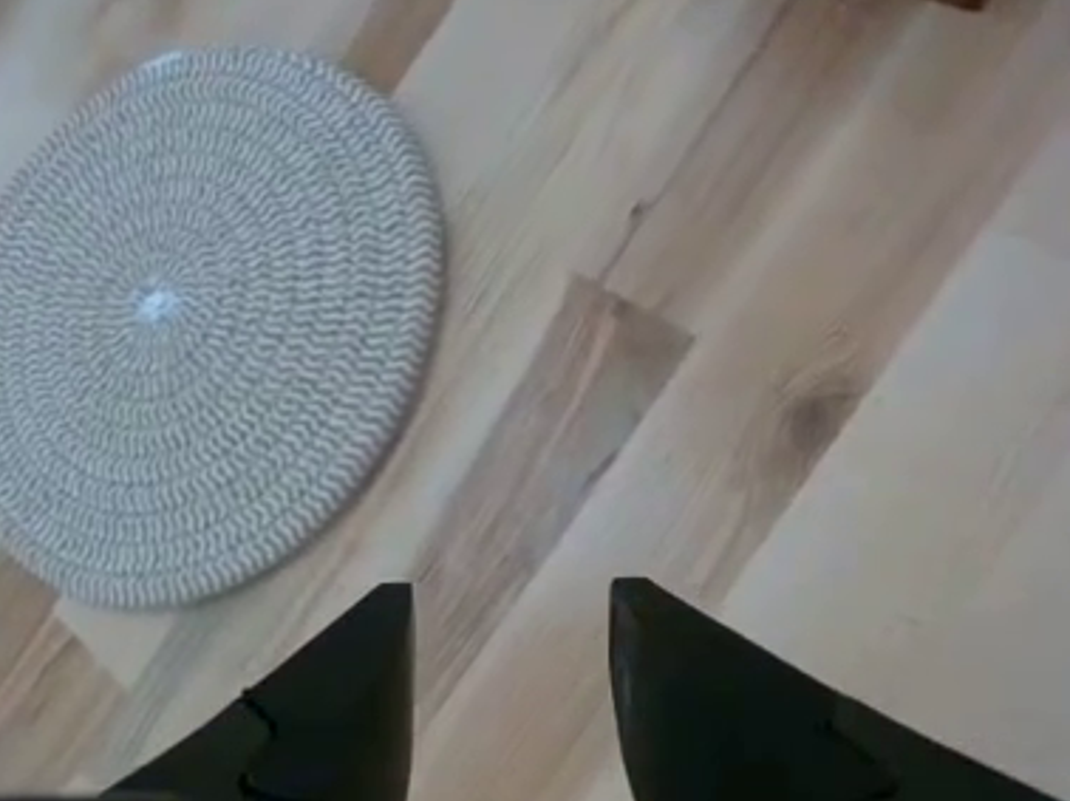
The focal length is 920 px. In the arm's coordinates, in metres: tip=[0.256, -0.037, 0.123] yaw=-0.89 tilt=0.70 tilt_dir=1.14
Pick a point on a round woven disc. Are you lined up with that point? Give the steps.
Round woven disc: pixel (196, 318)
Where the gripper would land if it went straight down: (660, 673)
Error right in the picture ~ -0.142 m
Error up in the picture ~ 0.116 m
Picture right, in the arm's axes = (cos(yaw), sin(yaw)) = (cos(-0.89), sin(-0.89)) = (0.629, -0.777)
Picture up, in the arm's axes = (-sin(yaw), cos(yaw)) = (0.777, 0.629)
Move = error right * picture right + error up * picture up = -0.142 * (0.629, -0.777) + 0.116 * (0.777, 0.629) = (0.001, 0.183) m
Goal = tip + move = (0.256, -0.037) + (0.001, 0.183) = (0.257, 0.146) m
Distance to move = sqrt(0.001**2 + 0.183**2) = 0.183 m
Lined up (within 0.02 m)? 0.183 >= 0.02, so no
